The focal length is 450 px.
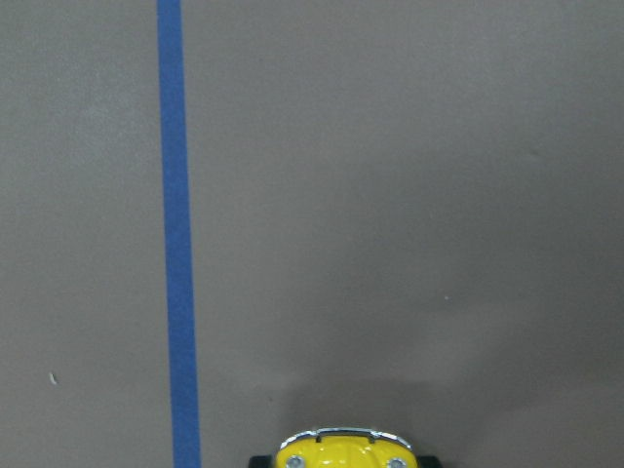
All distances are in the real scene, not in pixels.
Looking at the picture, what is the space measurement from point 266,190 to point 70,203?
0.080 m

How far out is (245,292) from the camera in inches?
6.87

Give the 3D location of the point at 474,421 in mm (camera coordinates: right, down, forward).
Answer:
(59, 67, 163)

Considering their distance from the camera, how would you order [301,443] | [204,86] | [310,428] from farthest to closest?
[204,86], [310,428], [301,443]

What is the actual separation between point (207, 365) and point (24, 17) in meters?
0.170

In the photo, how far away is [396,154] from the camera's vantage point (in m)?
0.178

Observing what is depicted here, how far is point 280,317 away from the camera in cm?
17.2

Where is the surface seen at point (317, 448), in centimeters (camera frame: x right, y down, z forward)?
(0.2, 6.7, 14.2)

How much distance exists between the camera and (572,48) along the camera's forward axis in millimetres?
180

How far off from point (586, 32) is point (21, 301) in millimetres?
250

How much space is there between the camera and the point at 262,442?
16.7 centimetres

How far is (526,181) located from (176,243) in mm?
138

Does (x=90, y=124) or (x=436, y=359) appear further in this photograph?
(x=90, y=124)

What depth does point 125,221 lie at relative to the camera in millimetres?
181

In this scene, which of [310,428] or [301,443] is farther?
[310,428]

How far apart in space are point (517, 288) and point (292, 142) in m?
0.102

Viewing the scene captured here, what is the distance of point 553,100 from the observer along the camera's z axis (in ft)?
0.583

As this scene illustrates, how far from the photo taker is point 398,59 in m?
0.183

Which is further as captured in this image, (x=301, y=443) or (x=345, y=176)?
(x=345, y=176)

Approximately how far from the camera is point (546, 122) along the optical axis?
177 millimetres

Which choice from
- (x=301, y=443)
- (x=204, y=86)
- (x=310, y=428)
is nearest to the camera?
(x=301, y=443)

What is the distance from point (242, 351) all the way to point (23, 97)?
0.465 feet

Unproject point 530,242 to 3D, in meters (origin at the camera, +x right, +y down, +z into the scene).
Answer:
(0.083, 0.002, 0.171)
